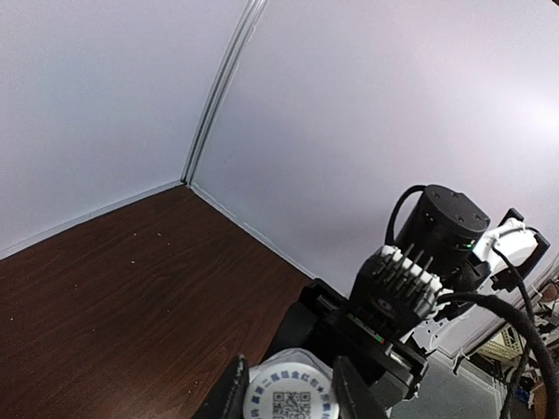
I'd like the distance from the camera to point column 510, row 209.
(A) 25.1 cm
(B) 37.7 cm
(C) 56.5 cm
(B) 37.7 cm
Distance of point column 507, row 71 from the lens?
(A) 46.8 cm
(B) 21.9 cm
(A) 46.8 cm
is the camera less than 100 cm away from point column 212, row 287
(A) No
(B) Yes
(B) Yes
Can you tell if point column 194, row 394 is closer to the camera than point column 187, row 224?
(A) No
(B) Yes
(B) Yes
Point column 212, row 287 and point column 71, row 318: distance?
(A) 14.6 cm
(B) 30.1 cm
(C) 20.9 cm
(B) 30.1 cm
